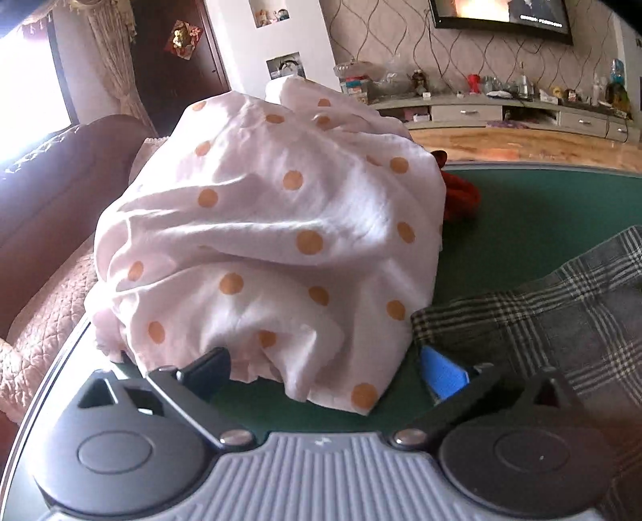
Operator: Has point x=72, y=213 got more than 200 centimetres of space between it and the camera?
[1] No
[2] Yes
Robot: [1] No
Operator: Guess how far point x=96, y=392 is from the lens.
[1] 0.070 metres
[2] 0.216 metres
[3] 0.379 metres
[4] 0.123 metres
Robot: [1] 0.070 metres
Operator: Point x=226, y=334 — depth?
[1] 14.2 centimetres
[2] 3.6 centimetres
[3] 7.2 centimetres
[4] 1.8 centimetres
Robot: [1] 14.2 centimetres
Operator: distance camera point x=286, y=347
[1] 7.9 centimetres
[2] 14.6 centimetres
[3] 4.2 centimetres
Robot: [2] 14.6 centimetres
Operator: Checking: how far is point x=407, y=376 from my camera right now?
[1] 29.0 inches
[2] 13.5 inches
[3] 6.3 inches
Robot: [3] 6.3 inches
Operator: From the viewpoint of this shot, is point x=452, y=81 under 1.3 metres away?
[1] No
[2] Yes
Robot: [1] No
